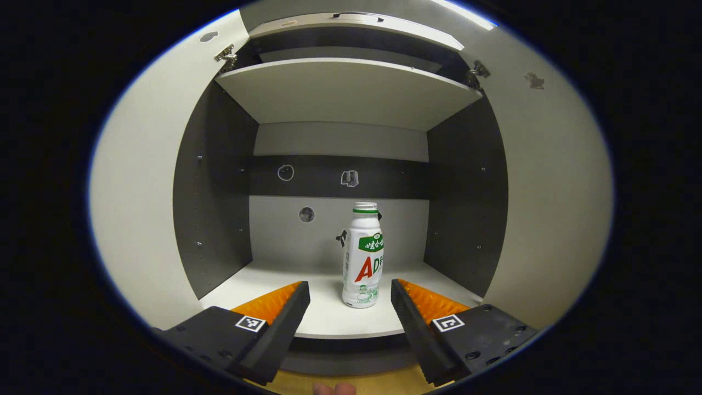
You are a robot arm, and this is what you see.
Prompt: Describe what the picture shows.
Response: A wide-angle view from a gripper with black and orange fingers shows an open white and dark grey cabinet with a white bottle standing inside.

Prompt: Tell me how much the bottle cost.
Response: I can't tell the bottle's price from the photo.

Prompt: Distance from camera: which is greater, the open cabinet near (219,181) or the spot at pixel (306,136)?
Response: spot at pixel (306,136)

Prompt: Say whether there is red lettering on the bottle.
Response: Yes, the bottle has red lettering on it.

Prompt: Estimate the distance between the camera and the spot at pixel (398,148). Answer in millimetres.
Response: 458

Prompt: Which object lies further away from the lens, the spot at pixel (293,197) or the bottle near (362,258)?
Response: spot at pixel (293,197)

